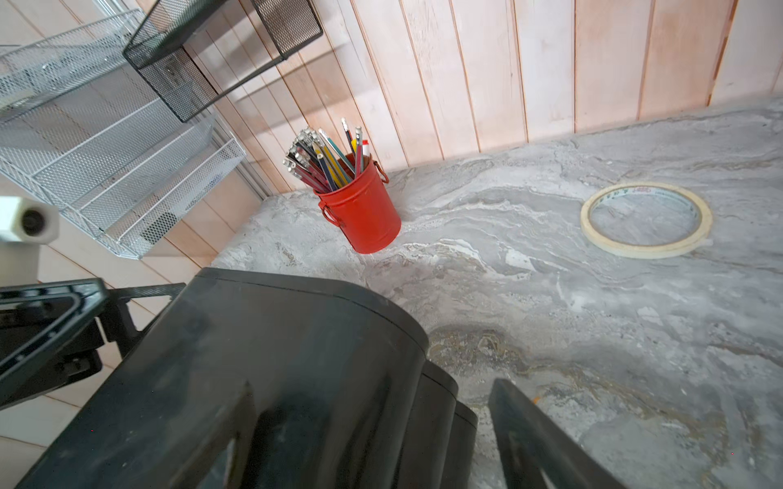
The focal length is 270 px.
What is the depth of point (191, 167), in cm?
63.8
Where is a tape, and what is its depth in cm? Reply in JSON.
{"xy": [681, 196], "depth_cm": 26.4}
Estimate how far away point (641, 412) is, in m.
0.189
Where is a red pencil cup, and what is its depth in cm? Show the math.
Location: (357, 208)
Opposite edges: (348, 183), (384, 248)
Span in pixels = √((384 - 348)² + (248 - 183)²) = 74 px
Real span ≈ 11.3 cm
Depth = focal length · real span / span in pixels = 270 · 11.3 / 74 = 41.2 cm
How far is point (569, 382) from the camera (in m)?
0.217
